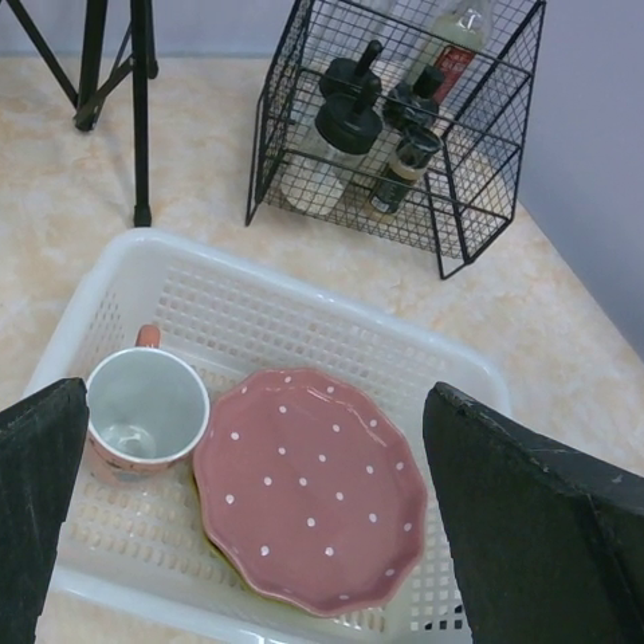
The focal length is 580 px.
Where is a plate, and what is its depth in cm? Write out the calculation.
Location: (309, 490)
Opposite edges: (226, 393), (395, 593)
Span in the image = sqrt((395 - 226)**2 + (593 - 393)**2) = 262 px
Actual span ~ 19.4 cm
Distance = focal length * actual span / span in the image = 580 * 19.4 / 262 = 42.9 cm
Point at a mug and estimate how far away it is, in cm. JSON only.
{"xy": [141, 413], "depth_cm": 45.7}
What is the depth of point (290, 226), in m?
0.657
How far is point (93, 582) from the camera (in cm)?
31.6
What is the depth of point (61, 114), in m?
0.640
